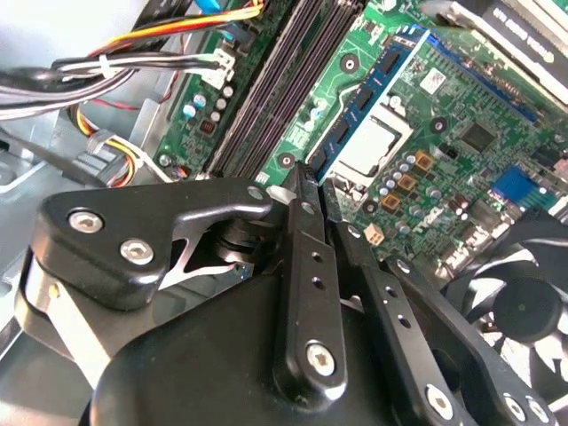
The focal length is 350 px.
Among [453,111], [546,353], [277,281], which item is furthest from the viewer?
[453,111]

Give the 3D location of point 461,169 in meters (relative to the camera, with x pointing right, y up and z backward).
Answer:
(0.129, 0.029, -0.254)

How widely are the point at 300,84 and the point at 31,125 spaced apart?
5.84 inches

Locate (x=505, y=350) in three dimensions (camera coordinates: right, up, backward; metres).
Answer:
(0.125, -0.079, -0.195)

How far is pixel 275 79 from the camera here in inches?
8.38

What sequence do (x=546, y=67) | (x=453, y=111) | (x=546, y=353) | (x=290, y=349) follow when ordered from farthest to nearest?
(x=453, y=111) → (x=546, y=353) → (x=546, y=67) → (x=290, y=349)

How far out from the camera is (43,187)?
176mm

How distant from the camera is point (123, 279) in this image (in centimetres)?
6.8

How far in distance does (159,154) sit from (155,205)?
0.551 feet

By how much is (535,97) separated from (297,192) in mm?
128

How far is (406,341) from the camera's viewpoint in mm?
79

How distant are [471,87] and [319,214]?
0.536 feet

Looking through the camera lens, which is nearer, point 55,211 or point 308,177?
point 55,211

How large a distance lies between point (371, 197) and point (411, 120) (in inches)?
2.42

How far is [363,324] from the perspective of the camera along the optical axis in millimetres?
89

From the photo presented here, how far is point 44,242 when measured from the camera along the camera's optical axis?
6.9 centimetres

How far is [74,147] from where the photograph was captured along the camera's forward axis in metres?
0.220

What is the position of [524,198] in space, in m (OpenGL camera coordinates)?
(0.164, 0.008, -0.236)

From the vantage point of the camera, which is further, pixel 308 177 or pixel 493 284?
pixel 493 284

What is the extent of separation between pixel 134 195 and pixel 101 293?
0.028 m

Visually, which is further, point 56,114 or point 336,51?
point 336,51

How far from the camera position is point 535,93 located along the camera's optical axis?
164 mm

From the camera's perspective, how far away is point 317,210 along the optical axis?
0.133m
